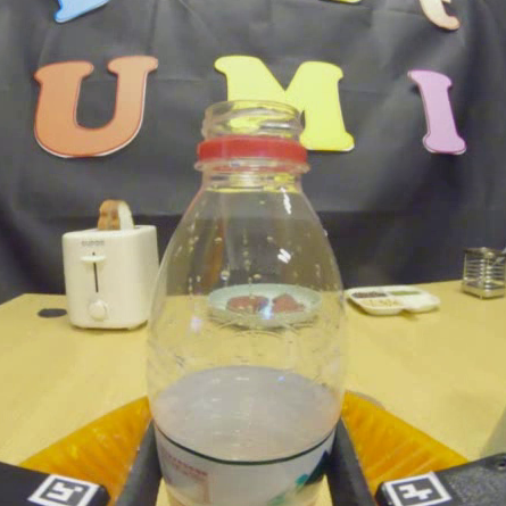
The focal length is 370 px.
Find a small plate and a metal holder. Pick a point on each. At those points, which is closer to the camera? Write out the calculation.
Small plate: at (254, 304), depth ≈ 9.2 cm
Metal holder: at (486, 262), depth ≈ 64.3 cm
Depths: 9.2 < 64.3
Answer: small plate
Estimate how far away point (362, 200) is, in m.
0.85
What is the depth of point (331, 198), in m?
0.84
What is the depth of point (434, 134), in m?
0.88
